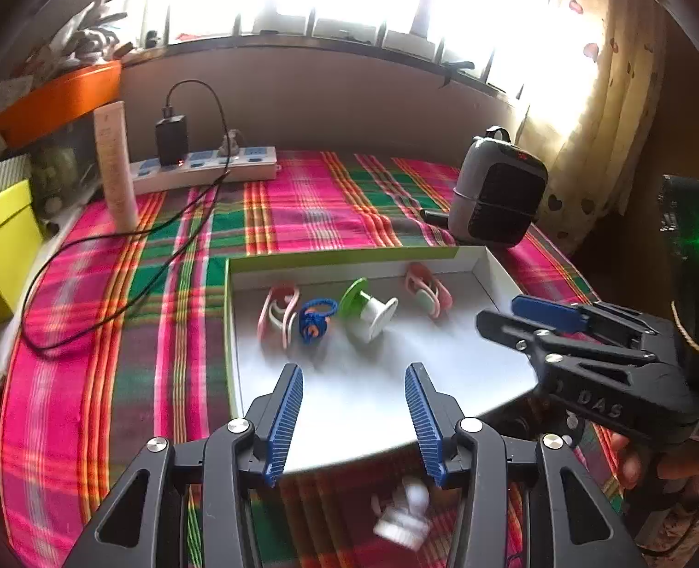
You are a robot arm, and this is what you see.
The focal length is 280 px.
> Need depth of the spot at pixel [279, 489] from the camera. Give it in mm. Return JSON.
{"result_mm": 123}
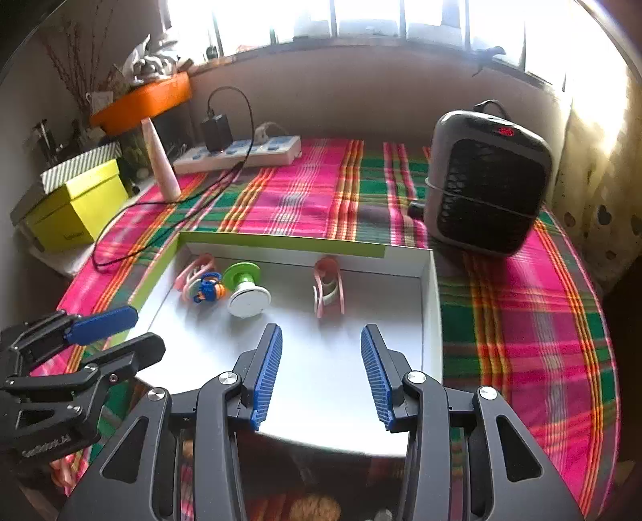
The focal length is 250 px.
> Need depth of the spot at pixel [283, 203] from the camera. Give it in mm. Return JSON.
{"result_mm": 294}
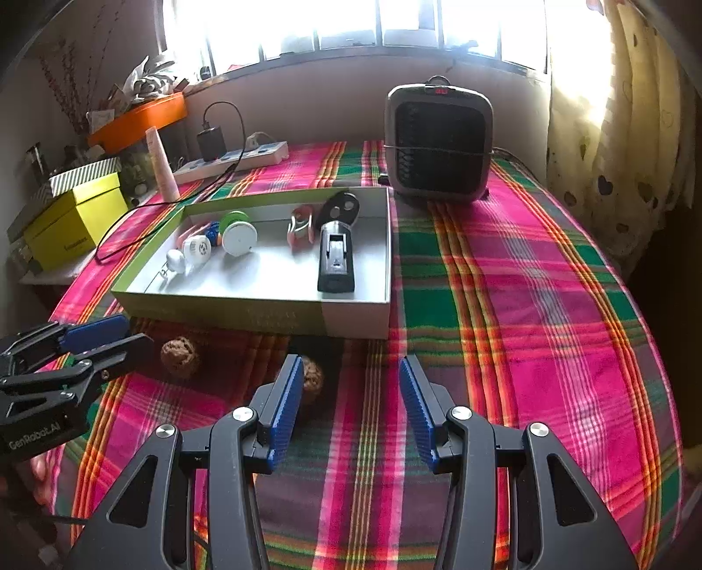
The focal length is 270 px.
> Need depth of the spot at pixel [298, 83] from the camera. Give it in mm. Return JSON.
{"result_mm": 470}
